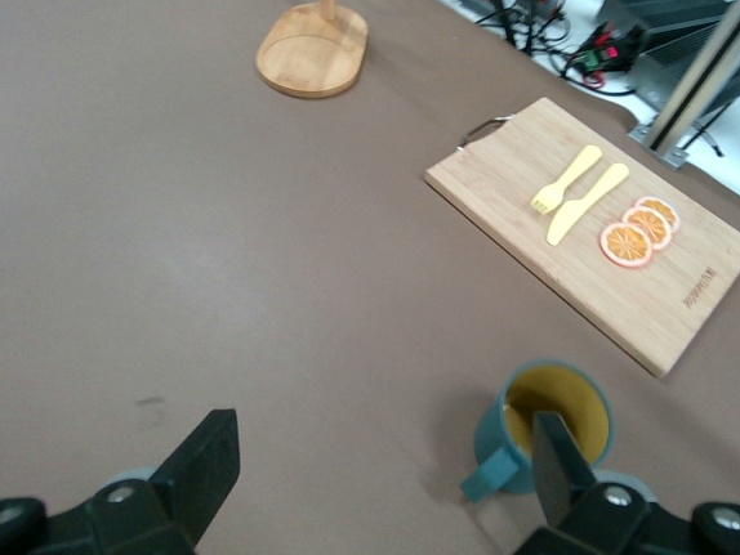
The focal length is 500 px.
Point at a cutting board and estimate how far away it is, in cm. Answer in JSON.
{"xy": [651, 307], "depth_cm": 51.4}
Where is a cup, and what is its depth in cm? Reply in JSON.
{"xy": [545, 384], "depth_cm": 39.1}
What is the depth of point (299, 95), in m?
0.65
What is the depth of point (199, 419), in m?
0.41
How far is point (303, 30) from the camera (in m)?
0.72
